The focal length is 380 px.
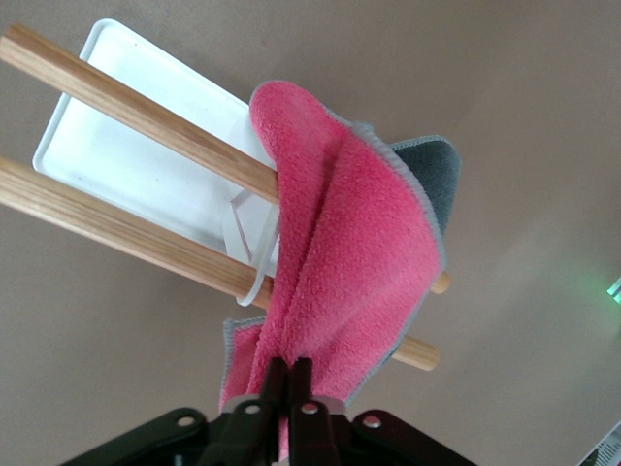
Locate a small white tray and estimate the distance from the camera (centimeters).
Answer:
[136, 154], 24.8 centimeters

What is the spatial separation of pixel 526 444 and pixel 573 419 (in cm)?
8.2

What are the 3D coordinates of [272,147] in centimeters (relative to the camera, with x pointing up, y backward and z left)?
(4.5, -18.6, 2.1)

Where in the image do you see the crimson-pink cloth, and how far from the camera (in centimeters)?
(341, 251), 15.1 centimeters

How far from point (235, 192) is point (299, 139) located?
10.4 centimetres

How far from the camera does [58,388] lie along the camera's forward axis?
29.3cm

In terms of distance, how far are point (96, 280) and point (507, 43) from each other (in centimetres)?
36.6

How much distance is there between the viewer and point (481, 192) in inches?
13.55

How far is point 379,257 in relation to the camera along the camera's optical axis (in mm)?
155

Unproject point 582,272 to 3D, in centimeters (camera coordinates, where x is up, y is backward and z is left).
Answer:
(-4.0, -42.6, -30.8)

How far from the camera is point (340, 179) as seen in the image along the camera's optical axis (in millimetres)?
167

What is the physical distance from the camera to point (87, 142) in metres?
0.237

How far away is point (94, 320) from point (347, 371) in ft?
0.721

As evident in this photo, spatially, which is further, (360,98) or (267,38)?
(360,98)

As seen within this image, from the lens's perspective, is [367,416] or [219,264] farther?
[219,264]

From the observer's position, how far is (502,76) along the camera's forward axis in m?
0.308

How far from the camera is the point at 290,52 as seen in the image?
256 millimetres

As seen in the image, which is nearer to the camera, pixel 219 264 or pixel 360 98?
pixel 219 264

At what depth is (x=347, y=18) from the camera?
0.258 metres
